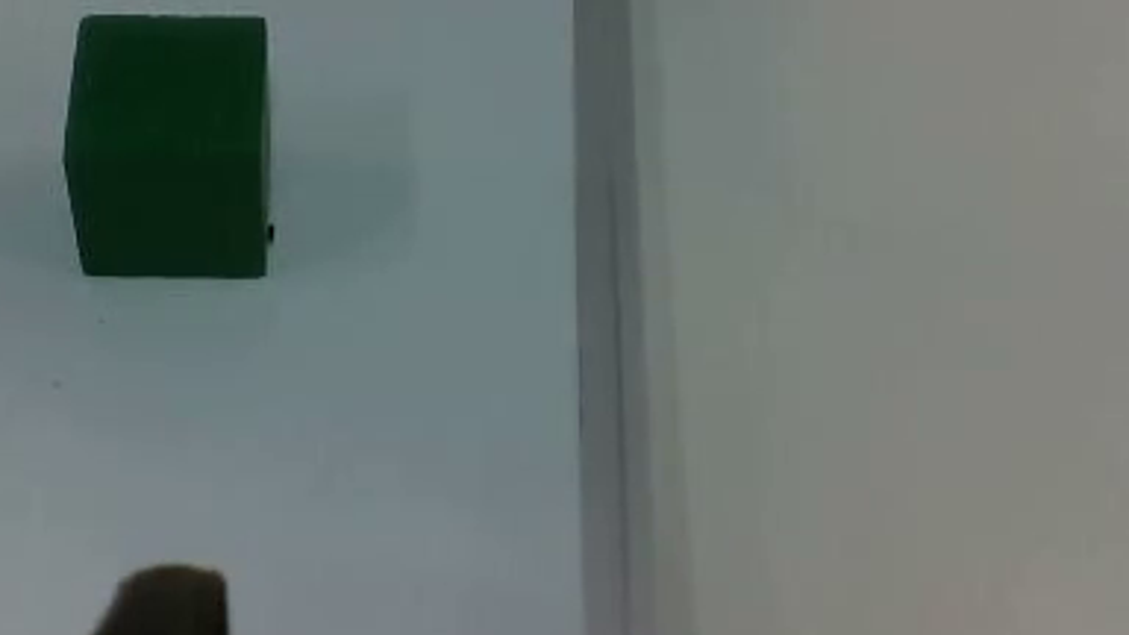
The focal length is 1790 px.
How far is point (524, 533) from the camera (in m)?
0.42
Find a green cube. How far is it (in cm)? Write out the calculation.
Pixel: (166, 130)
Endpoints: (167, 19), (167, 274)
Size in pixels = 274 − 19 = 255 px
Physical size ≈ 6.7 cm
Depth = focal length × physical size / size in pixels = 1790 × 6.7 / 255 = 47.0 cm
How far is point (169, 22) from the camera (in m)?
0.46
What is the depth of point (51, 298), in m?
0.47
